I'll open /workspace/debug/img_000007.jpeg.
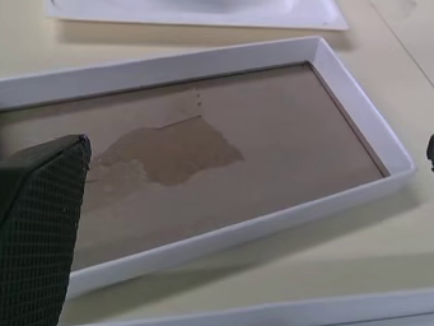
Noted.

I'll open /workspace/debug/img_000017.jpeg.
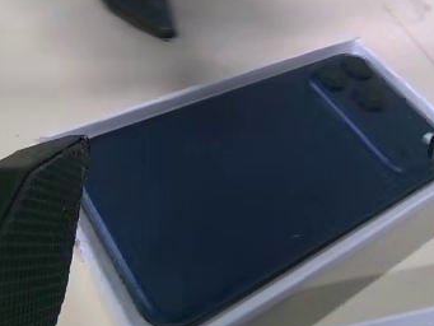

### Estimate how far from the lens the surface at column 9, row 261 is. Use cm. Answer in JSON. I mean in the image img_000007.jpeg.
{"result_cm": 6.7}

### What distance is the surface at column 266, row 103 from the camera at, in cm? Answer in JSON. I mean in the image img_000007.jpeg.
{"result_cm": 25.7}

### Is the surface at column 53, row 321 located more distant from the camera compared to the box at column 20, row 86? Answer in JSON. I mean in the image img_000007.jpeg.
{"result": false}

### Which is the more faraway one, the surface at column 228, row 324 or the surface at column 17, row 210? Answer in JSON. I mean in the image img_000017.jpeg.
{"result": "surface at column 228, row 324"}

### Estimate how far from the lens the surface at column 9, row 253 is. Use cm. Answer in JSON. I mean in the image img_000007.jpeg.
{"result_cm": 6.7}

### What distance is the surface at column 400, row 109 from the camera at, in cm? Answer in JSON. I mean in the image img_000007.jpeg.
{"result_cm": 28.3}

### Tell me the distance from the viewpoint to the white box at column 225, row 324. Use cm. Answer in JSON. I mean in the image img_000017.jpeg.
{"result_cm": 17.1}

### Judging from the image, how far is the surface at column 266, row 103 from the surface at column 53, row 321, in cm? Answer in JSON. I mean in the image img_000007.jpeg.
{"result_cm": 19.1}

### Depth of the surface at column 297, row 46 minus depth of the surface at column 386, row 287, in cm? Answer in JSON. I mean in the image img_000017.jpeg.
{"result_cm": 8.9}

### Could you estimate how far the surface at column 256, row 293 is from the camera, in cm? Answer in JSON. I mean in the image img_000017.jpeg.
{"result_cm": 18.0}

